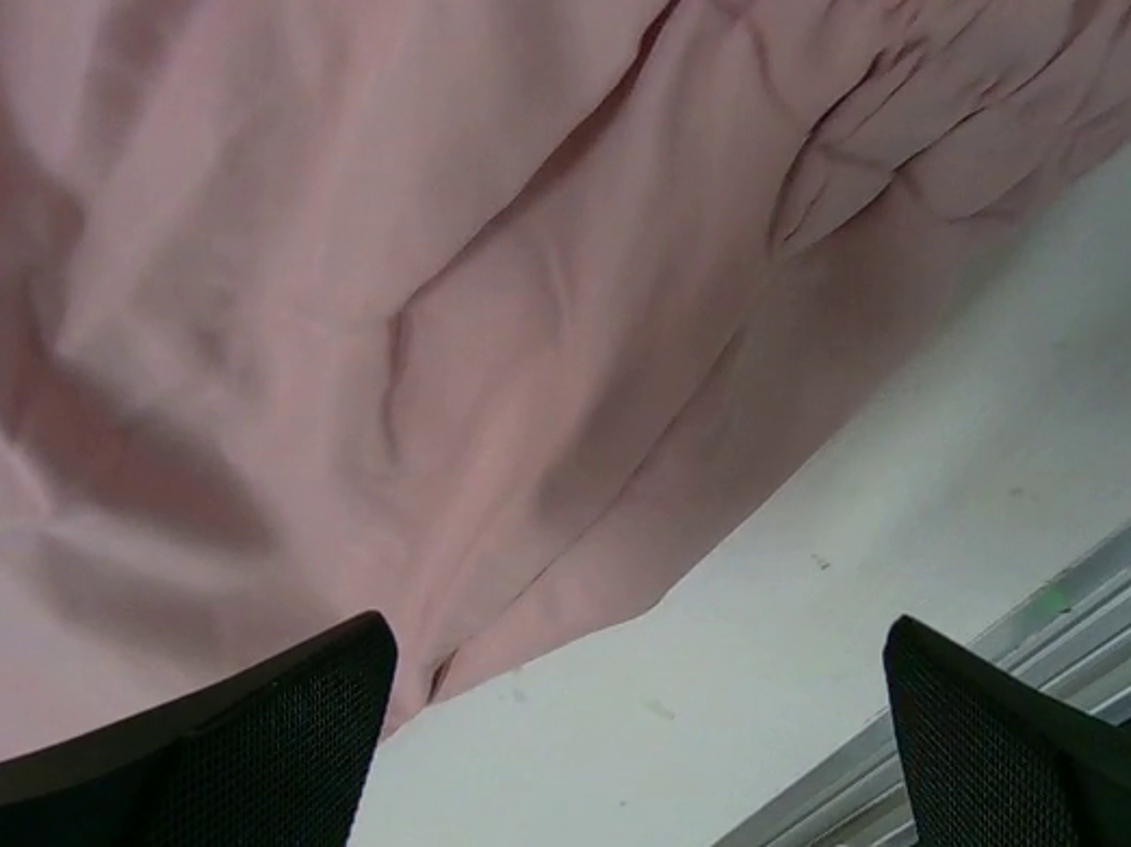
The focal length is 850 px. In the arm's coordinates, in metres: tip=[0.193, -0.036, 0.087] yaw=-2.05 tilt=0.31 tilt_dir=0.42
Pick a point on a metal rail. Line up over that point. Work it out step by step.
Metal rail: pixel (1106, 650)
Going straight down, the gripper lands at: (701, 465)
Gap right in the picture ≈ 0.108 m
Gap up in the picture ≈ -0.065 m
Picture right, in the arm's axes = (cos(yaw), sin(yaw)) = (cos(-2.05), sin(-2.05)) = (-0.461, -0.887)
Picture up, in the arm's axes = (-sin(yaw), cos(yaw)) = (0.887, -0.461)
Move = gap right × picture right + gap up × picture up = 0.108 × (-0.461, -0.887) + (-0.065) × (0.887, -0.461) = (-0.107, -0.066) m
New position = tip + move = (0.193, -0.036) + (-0.107, -0.066) = (0.086, -0.102) m
Length of the move = √((-0.107)² + (-0.066)²) = 0.126 m
Already lined up (within 0.02 m)? 0.126 ≥ 0.02, so no
